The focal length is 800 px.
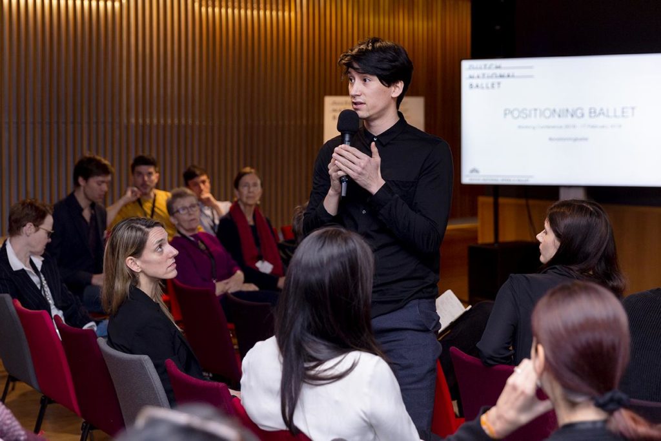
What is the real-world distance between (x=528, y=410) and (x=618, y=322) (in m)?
0.26

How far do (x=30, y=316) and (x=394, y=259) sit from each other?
1866 millimetres

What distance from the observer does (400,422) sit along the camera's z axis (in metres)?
1.93

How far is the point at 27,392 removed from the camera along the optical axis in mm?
5438

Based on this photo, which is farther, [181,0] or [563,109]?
[181,0]

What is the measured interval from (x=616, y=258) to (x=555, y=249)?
0.70ft

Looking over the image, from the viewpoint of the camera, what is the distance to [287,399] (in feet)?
6.36

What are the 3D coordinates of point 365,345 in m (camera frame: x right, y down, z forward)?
(0.09, 0.32, 2.02)

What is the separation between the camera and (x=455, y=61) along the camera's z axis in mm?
11156

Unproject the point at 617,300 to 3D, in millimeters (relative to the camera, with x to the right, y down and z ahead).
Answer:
(507, 141, 1404)

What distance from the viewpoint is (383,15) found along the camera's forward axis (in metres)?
10.4

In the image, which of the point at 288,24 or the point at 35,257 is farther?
the point at 288,24

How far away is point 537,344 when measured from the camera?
4.77 feet

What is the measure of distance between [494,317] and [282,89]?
290 inches

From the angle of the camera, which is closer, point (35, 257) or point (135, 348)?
point (135, 348)

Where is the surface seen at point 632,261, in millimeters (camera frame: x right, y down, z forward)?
(2645, 356, 6969)

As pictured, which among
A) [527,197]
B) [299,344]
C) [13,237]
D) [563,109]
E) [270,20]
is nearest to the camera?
[299,344]

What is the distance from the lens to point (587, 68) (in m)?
6.41

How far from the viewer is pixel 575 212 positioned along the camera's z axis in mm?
2834

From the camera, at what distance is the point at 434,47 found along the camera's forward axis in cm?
1089

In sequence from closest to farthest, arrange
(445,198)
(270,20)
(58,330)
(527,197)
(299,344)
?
(299,344), (445,198), (58,330), (527,197), (270,20)

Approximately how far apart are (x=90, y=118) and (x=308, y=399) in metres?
7.38

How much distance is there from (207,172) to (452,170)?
23.2 feet
